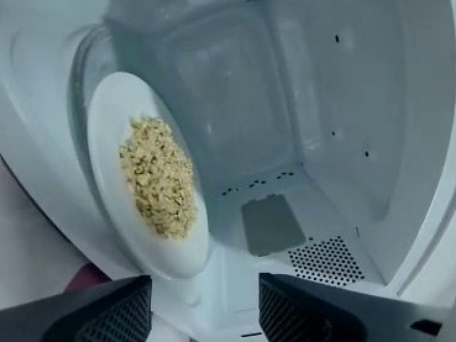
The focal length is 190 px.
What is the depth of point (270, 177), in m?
0.322
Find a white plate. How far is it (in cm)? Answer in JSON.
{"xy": [122, 98], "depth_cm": 10.1}
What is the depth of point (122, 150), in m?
0.091
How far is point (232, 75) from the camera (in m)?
0.253
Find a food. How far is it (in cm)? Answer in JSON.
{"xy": [158, 171], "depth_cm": 11.8}
